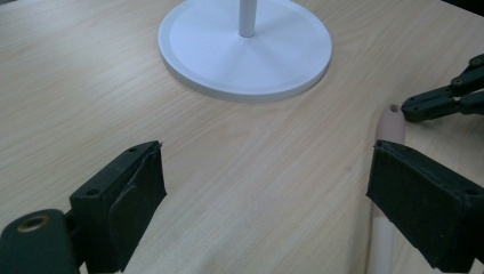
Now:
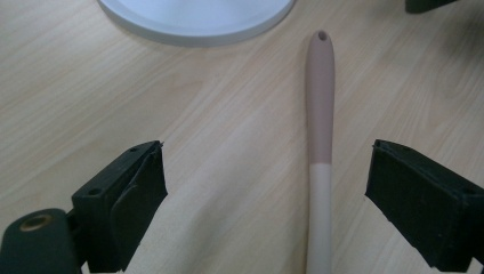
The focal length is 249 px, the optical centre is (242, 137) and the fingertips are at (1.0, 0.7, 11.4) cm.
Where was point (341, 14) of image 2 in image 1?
[368, 80]
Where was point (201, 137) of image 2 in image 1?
[248, 181]
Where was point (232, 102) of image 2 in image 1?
[274, 151]
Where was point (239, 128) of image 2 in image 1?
[281, 175]
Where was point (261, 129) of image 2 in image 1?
[301, 177]
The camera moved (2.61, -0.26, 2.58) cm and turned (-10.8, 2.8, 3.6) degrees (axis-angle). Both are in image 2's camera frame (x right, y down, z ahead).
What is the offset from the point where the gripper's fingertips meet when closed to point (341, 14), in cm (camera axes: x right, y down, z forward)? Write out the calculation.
Same point in image 1: (368, 80)
Lens distortion: small
Without the rotation = (368, 80) rotated by (10.8, -2.8, -3.6) degrees = (355, 22)
Disparity in x = 355 − 341 = 14 px
Pixels from centre = 355 − 242 = 113 px
Depth = (focal length × move right − pixels from centre × move ahead) / disparity = (249 × 2.61 − 113 × 2.58) / 14 = (649.89 − 291.54) / 14 = 358.35 / 14 = 25.6 cm
Right of the camera ≈ 10.4 cm
Down from the camera ≈ -12.8 cm
Offset = (right, down, depth) − fingertips = (10.4, -12.8, 25.6) − (1.0, 0.7, 11.4) = (9.4, -13.5, 14.2) cm
Would closing now pinch that exact spot? no
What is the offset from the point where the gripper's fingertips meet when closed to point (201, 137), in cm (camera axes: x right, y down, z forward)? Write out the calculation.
Same point in image 1: (248, 181)
Lens distortion: small
Without the rotation = (248, 181) rotated by (10.8, -2.8, -3.6) degrees = (237, 134)
Disparity in x = 237 − 201 = 36 px
Pixels from centre = 237 − 242 = -5 px
Depth = (focal length × move right − pixels from centre × move ahead) / disparity = (249 × 2.61 − (-5) × 2.58) / 36 = (649.89 − (-12.9)) / 36 = 662.79 / 36 = 18.4 cm
Right of the camera = (x − centre x) × depth / focal length = (201 − 242) × 18.4 / 249 = -3.0 cm
Down from the camera = (y − centre y) × depth / focal length = (137 − 137) × 18.4 / 249 = 0.0 cm
Offset = (right, down, depth) − fingertips = (-3.0, 0.0, 18.4) − (1.0, 0.7, 11.4) = (-4.0, -0.7, 7.0) cm
Would closing now pinch that exact spot? no
